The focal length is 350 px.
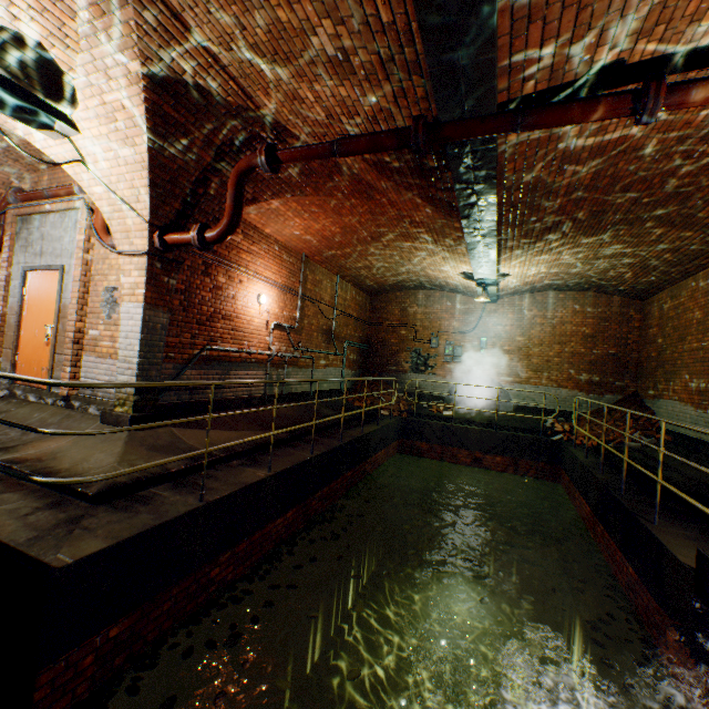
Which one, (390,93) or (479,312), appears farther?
(479,312)

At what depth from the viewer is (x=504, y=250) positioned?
26.2 ft

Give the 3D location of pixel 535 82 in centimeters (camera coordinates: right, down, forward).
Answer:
(175, -263, 342)

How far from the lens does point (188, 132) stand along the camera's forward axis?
455 centimetres

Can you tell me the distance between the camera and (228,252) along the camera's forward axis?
707 cm

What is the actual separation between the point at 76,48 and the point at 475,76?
4.05 meters

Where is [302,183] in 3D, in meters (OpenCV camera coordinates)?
(-0.89, -2.96, 6.14)

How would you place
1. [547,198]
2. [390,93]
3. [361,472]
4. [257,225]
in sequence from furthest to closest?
1. [361,472]
2. [257,225]
3. [547,198]
4. [390,93]

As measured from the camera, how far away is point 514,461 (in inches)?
412

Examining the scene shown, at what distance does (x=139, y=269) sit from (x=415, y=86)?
14.5ft

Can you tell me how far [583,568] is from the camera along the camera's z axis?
7070 millimetres

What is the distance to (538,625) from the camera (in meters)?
9.00

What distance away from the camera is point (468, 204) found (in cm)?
555

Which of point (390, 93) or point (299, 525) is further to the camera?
point (299, 525)

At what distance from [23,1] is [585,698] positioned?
1210 cm

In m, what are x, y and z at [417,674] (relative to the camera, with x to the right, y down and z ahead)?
(1.38, 7.03, 7.80)

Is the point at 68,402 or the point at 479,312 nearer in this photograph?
the point at 68,402

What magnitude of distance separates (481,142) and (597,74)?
1127 mm

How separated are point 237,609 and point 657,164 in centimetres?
823

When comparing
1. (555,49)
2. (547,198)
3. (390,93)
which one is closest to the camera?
(555,49)

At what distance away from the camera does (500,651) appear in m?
8.48

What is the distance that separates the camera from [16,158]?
639cm

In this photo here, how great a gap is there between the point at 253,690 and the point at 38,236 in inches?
330
